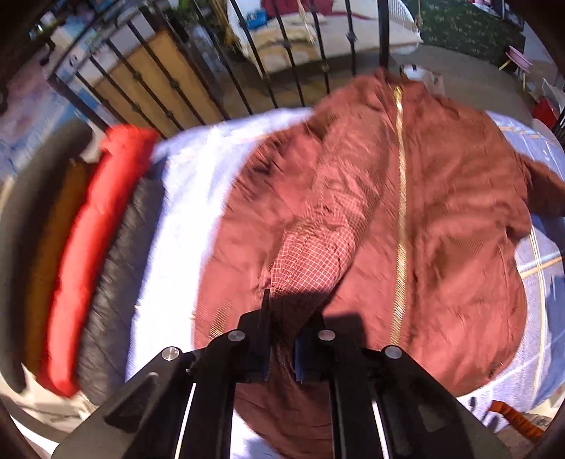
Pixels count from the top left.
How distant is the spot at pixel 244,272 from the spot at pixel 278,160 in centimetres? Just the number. 14.2
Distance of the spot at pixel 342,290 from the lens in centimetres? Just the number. 18.1
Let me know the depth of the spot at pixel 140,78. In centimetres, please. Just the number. 54.9
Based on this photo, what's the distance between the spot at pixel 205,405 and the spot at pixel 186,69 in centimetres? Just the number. 93.7
